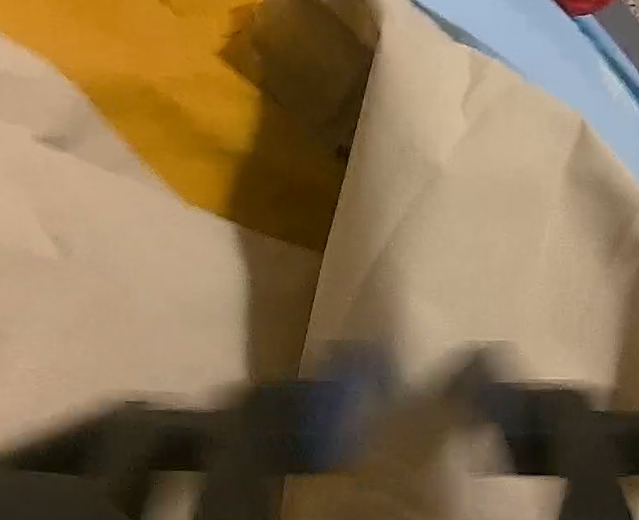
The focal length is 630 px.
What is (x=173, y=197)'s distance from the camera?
0.227 metres

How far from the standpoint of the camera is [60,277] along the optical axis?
0.191 meters

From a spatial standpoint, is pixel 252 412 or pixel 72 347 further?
pixel 72 347

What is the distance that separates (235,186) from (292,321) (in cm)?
5.7

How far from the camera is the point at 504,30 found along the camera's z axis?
505 millimetres

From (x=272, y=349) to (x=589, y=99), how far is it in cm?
48.7

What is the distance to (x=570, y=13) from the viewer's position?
1.909 ft

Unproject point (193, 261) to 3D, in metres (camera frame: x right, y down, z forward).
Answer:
(-0.046, 0.001, 0.228)

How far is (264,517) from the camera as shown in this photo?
6.9 cm

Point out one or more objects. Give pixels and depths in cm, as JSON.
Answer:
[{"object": "beige jacket", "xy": [14, 231], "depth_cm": 18.0}]

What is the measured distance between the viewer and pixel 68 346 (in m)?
0.188

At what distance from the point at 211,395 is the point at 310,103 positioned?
0.126 meters

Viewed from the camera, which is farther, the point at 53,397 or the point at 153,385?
the point at 153,385

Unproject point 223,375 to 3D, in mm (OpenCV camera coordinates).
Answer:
(-35, 42, 225)

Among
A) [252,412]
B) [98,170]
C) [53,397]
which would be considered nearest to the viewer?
[252,412]

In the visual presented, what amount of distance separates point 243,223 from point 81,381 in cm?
9.1

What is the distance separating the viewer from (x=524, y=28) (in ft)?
1.718

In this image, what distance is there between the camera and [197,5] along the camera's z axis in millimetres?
271
